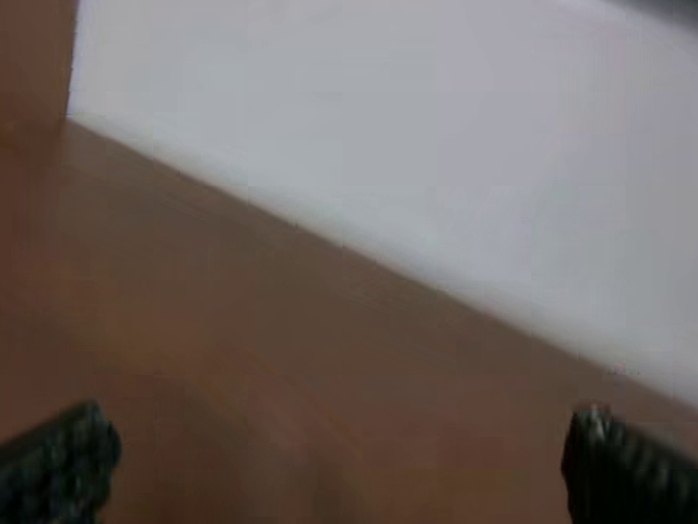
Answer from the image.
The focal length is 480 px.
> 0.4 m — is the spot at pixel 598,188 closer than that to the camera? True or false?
false
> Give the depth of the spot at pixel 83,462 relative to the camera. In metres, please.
0.084 m
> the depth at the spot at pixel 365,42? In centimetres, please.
55.4 cm
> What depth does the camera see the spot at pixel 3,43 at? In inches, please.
22.0 in
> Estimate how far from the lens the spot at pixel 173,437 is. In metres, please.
0.278 m
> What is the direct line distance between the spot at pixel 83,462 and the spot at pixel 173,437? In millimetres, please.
213 mm
